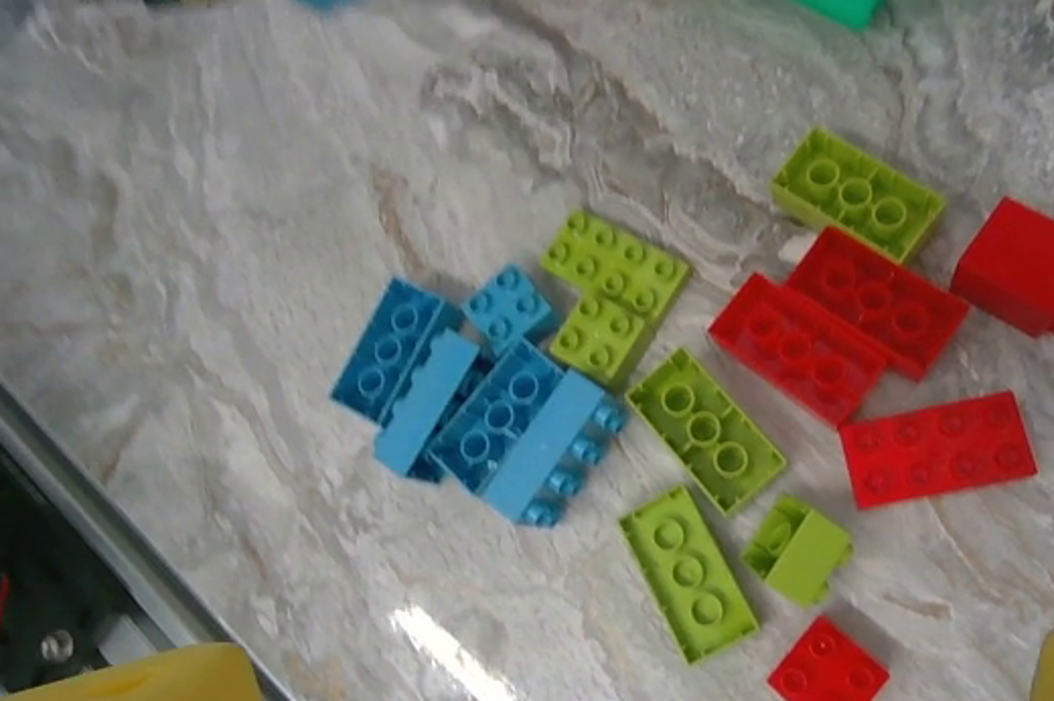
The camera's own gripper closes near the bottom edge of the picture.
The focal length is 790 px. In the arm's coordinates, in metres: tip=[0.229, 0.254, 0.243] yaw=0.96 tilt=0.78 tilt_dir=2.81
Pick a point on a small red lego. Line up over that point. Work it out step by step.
Small red lego: at (825, 677)
Where the gripper would land: (797, 636)
Gap right in the image ≈ 0.010 m
Gap up in the image ≈ -0.014 m
Image right, in the arm's axes = (cos(yaw), sin(yaw)) = (cos(0.96), sin(0.96)) = (0.574, 0.819)
Image up, in the arm's axes = (-sin(yaw), cos(yaw)) = (-0.819, 0.574)
Move = gap right × image right + gap up × image up = 0.010 × (0.574, 0.819) + (-0.014) × (-0.819, 0.574) = (0.017, 0.000) m
New position = tip + move = (0.229, 0.254) + (0.017, 0.000) = (0.246, 0.254) m
Length of the move = √(0.017² + 0.000²) = 0.017 m
Lined up before the move (within 0.02 m)? 0.017 < 0.02, so yes
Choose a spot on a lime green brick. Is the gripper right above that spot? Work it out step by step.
Lime green brick: at (830, 181)
Where the gripper would land: (797, 636)
Gap right in the image ≈ 0.028 m
Gap up in the image ≈ 0.180 m
Image right, in the arm's axes = (cos(yaw), sin(yaw)) = (cos(0.96), sin(0.96)) = (0.574, 0.819)
Image up, in the arm's axes = (-sin(yaw), cos(yaw)) = (-0.819, 0.574)
Move = gap right × image right + gap up × image up = 0.028 × (0.574, 0.819) + 0.180 × (-0.819, 0.574) = (-0.131, 0.126) m
New position = tip + move = (0.229, 0.254) + (-0.131, 0.126) = (0.098, 0.380) m
Length of the move = √((-0.131)² + 0.126²) = 0.182 m
Lined up (within 0.02 m)? 0.182 ≥ 0.02, so no
